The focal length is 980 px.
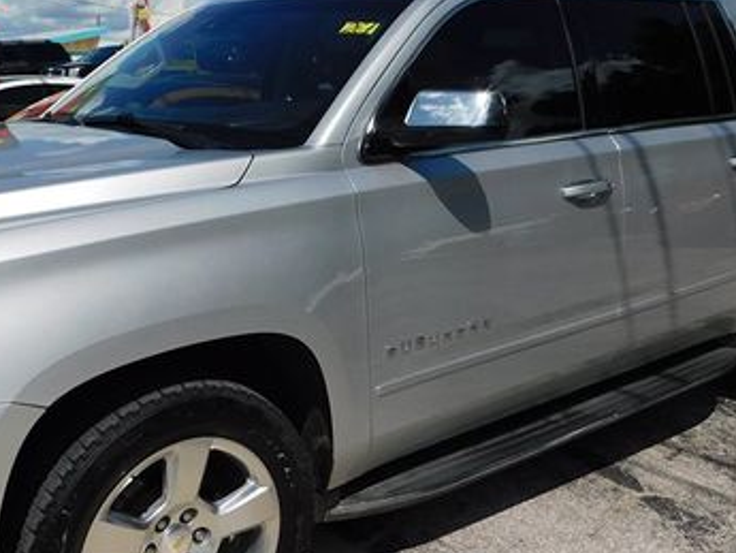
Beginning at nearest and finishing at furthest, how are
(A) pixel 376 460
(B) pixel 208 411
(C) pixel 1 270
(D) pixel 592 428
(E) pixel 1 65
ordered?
(C) pixel 1 270 → (B) pixel 208 411 → (A) pixel 376 460 → (D) pixel 592 428 → (E) pixel 1 65

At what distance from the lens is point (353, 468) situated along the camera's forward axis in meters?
2.82

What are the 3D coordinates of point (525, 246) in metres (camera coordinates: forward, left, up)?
(3.08, -0.48, 0.09)

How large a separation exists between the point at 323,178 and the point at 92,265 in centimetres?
73

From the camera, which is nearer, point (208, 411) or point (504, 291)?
point (208, 411)

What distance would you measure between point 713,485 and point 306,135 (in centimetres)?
222

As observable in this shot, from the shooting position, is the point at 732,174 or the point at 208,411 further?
the point at 732,174

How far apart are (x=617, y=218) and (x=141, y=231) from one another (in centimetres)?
184

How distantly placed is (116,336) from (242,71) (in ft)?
4.34

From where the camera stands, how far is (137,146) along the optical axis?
2.68 meters

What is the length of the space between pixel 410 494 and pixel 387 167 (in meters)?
0.92

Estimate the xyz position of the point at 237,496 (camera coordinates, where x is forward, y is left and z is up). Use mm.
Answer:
(2478, 329, -551)

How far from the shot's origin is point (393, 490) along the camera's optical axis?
9.40 feet

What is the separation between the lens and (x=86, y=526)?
2144mm

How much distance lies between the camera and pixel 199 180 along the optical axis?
7.80ft

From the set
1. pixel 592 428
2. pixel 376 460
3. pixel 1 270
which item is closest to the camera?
pixel 1 270

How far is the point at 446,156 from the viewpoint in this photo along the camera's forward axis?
9.46ft

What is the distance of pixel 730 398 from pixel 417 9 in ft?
9.18

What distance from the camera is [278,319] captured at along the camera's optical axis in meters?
2.43

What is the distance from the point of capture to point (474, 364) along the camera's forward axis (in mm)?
3016

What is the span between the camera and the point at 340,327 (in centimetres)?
258

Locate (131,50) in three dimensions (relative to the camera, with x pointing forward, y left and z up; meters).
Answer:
(3.83, 0.95, 0.91)

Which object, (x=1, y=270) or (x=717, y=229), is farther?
(x=717, y=229)
